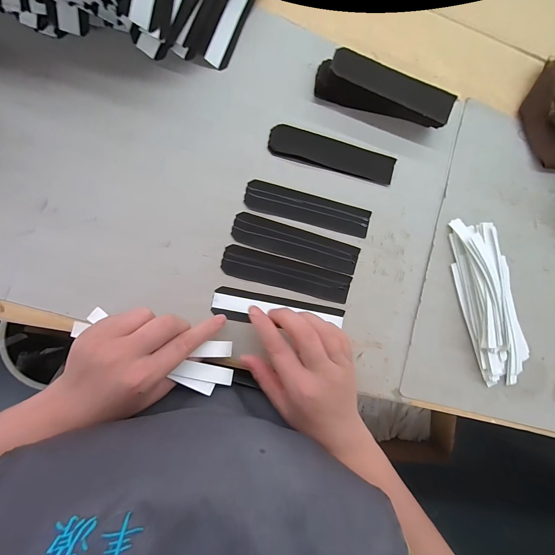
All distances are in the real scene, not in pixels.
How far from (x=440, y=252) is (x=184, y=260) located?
0.290 metres

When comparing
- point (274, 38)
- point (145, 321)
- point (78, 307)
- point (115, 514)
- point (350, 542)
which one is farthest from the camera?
point (274, 38)

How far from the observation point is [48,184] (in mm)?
261

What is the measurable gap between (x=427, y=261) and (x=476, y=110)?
0.644 feet

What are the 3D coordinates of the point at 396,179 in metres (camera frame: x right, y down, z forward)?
(0.137, -0.113, 0.323)

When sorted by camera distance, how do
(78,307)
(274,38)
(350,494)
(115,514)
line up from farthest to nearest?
(274,38) → (78,307) → (350,494) → (115,514)

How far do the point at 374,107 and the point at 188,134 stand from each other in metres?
0.201

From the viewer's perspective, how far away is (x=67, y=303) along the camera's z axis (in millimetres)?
265

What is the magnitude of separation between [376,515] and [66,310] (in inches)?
12.04

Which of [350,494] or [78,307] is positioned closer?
[350,494]

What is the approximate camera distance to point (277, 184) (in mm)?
302

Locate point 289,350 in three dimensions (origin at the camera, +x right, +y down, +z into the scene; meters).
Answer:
(0.010, 0.064, 0.246)

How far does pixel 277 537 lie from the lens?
0.161 metres

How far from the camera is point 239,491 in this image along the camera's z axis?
17.1cm

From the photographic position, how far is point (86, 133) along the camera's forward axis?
26.7cm

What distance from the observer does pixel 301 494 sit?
0.179 meters

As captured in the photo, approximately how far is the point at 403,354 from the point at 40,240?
38.8 cm

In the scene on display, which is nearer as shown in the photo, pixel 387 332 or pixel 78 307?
pixel 78 307

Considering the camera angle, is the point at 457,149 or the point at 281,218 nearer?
the point at 281,218

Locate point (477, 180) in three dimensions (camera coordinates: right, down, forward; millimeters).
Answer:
(243, -117, 340)

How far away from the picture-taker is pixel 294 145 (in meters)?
0.303

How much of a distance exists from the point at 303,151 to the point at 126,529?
0.328 metres

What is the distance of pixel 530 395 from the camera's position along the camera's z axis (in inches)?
13.30
